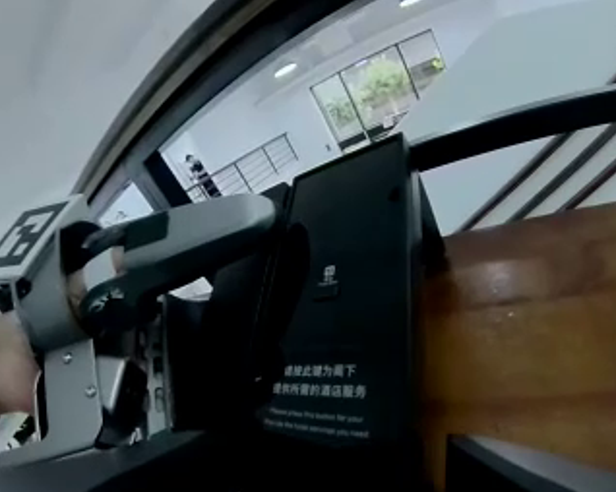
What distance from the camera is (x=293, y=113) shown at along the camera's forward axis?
22.006ft

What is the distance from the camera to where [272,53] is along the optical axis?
29.9cm

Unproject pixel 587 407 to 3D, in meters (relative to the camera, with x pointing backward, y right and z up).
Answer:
(-0.097, 0.146, -0.079)

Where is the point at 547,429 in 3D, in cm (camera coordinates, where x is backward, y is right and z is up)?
(-10.2, 12.3, -9.0)

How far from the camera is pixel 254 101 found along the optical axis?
6.485 m

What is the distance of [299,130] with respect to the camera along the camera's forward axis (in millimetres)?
6804

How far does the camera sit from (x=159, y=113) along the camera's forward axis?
0.378 meters

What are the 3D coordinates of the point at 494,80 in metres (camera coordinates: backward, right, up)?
(-1.404, 1.018, 0.983)

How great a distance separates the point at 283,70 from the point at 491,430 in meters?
7.423

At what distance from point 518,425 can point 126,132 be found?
1.825 ft

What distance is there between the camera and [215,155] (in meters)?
6.514

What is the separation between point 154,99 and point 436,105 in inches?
66.87

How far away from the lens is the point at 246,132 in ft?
21.604

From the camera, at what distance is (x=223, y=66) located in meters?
0.315

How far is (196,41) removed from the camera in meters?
0.302
